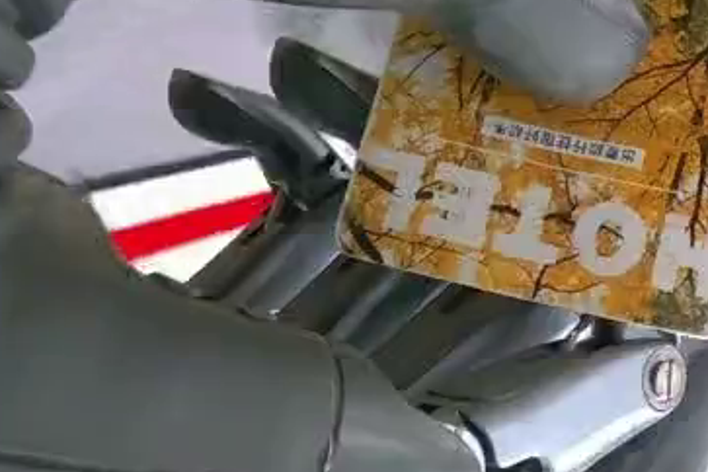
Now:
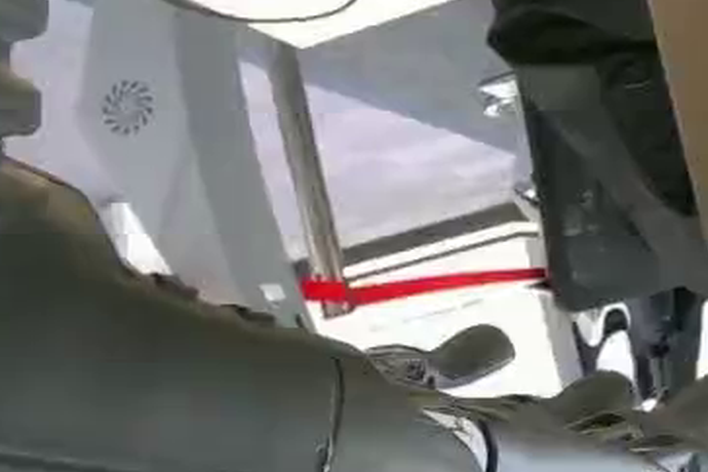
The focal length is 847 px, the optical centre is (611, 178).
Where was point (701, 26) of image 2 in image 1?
out of view
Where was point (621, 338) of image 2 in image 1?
out of view
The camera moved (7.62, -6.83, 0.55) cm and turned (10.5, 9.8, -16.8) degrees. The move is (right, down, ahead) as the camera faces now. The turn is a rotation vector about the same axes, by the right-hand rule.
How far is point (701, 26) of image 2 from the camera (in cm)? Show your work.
In image 1: out of view, so can't triangulate
Estimated depth ≈ 32.8 cm
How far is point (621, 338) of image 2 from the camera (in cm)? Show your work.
In image 1: out of view, so can't triangulate
Estimated depth ≈ 202.1 cm
